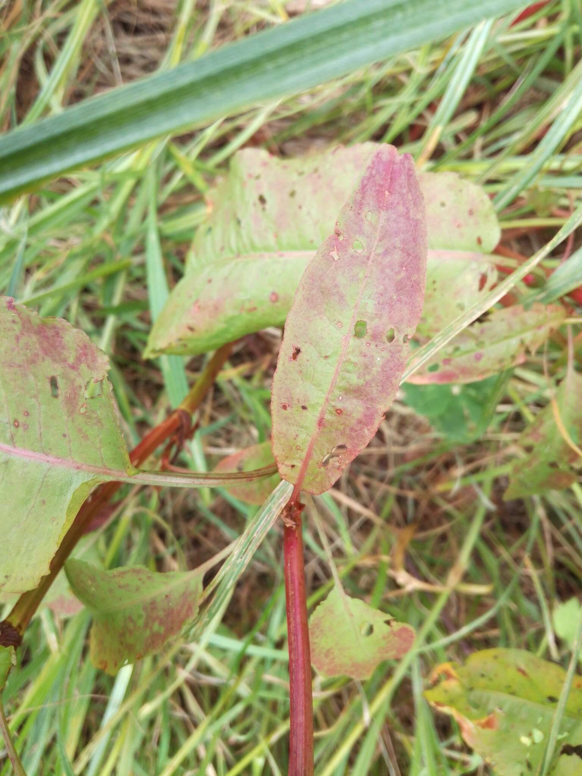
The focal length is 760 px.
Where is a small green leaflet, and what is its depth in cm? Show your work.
Pixel: (351, 326)
Edges: (296, 493), (404, 155)
Size in pixels = sqrt((404 - 296)^2 + (493 - 155)^2) = 355 px
True size: about 7.8 cm
Distance from the camera = focal length * true size / size in pixels = 760 * 7.8 / 355 = 16.7 cm
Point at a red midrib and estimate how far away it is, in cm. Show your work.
Pixel: (339, 359)
Edges: (289, 502), (392, 157)
Size in pixels = sqrt((392 - 289)^2 + (502 - 157)^2) = 360 px
True size: about 8.5 cm
Distance from the camera = focal length * true size / size in pixels = 760 * 8.5 / 360 = 17.9 cm
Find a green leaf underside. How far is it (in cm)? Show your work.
Pixel: (288, 239)
Edges: (174, 288), (490, 205)
Size in pixels = sqrt((490 - 174)^2 + (288 - 205)^2) = 327 px
True size: about 10.0 cm
Distance from the camera = focal length * true size / size in pixels = 760 * 10.0 / 327 = 23.2 cm
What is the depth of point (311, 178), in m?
0.231
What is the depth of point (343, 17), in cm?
18.0
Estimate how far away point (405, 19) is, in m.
0.180
